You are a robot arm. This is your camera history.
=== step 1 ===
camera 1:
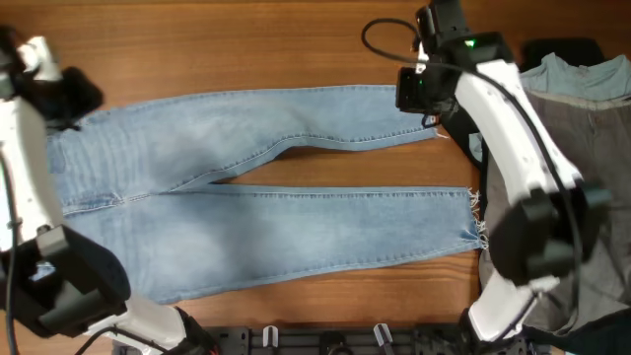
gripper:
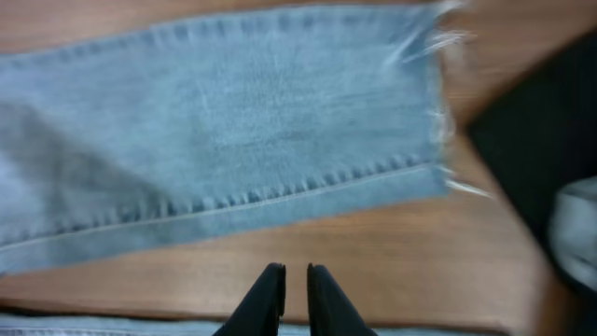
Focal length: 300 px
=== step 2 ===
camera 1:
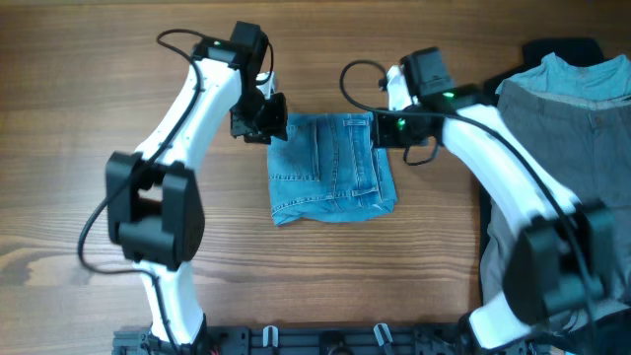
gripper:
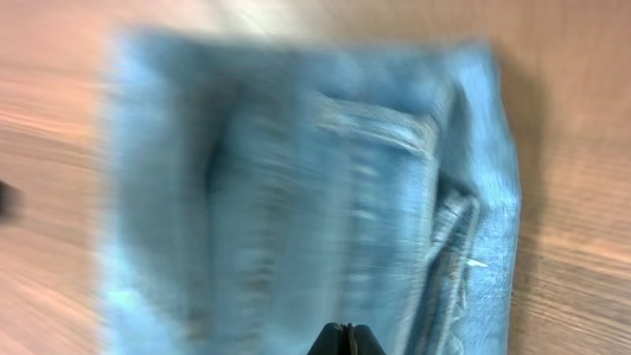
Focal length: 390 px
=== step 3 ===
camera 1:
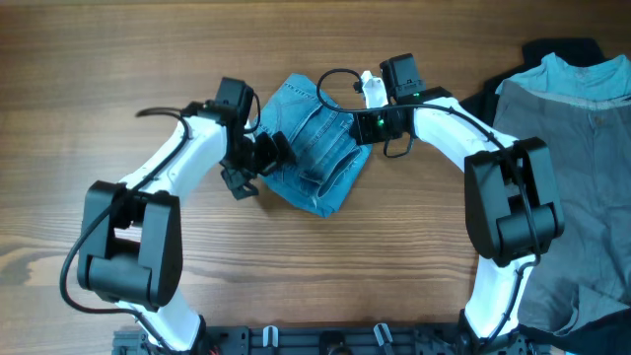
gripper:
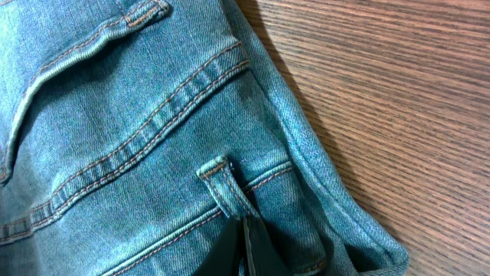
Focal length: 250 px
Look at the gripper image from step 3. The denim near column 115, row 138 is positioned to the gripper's left.
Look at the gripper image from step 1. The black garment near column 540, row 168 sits 190mm from the gripper's fingertips.
